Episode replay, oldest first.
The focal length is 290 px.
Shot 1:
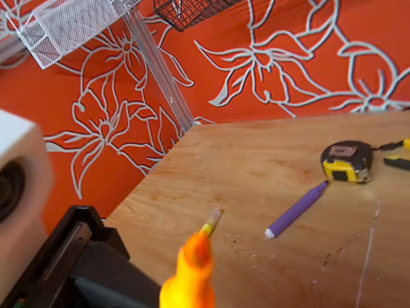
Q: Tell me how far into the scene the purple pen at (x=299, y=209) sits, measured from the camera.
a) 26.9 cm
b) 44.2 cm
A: b)
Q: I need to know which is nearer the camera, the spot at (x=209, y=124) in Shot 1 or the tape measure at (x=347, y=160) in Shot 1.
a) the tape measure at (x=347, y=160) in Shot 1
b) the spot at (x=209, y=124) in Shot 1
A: a)
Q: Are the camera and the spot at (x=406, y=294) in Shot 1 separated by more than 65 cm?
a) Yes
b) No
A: b)
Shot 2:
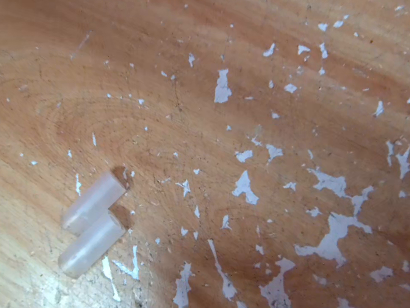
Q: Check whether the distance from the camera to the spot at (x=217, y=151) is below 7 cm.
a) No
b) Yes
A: a)
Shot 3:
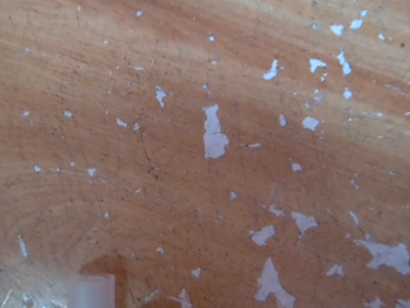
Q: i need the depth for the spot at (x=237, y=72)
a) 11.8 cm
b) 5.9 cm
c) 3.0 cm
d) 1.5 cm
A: a)
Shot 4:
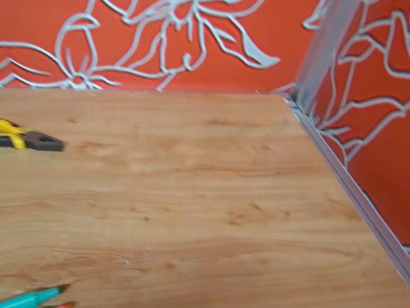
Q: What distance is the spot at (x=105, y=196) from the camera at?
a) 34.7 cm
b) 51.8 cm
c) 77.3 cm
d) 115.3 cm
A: a)
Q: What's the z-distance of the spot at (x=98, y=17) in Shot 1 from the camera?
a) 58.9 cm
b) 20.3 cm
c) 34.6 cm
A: a)
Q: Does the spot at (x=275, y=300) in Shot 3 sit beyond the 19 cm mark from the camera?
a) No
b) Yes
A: a)
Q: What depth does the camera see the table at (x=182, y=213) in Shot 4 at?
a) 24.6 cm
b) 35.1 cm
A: b)
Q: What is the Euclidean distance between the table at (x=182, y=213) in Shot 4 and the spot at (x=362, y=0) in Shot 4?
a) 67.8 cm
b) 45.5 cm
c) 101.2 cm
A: b)
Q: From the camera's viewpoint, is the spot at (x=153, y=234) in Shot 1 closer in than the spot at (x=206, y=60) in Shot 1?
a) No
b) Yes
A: b)
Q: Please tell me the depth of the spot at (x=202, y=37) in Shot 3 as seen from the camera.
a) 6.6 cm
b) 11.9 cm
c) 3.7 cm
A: b)
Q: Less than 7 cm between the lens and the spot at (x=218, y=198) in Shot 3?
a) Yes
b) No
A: b)
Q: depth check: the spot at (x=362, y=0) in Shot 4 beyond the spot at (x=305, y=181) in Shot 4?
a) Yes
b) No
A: a)
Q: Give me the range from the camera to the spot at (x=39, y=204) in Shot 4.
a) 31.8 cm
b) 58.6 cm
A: a)
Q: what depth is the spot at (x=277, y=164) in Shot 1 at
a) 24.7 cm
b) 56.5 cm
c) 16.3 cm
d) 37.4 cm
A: b)
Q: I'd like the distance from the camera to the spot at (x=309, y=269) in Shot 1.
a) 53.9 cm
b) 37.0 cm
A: b)
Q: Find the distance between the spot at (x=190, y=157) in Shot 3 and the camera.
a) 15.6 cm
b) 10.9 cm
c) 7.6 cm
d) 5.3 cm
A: b)
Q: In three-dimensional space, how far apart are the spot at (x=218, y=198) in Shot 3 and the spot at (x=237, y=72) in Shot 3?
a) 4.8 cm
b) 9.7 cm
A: a)
